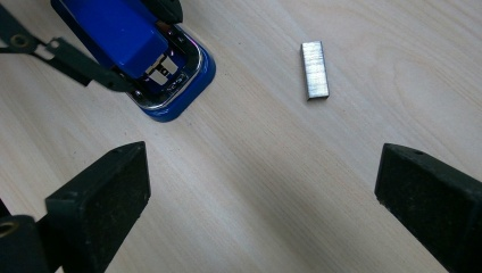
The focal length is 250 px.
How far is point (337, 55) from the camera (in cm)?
15.8
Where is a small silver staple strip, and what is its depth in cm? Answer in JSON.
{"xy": [312, 48], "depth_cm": 15.3}
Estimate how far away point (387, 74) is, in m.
0.15
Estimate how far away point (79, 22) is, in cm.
11.7
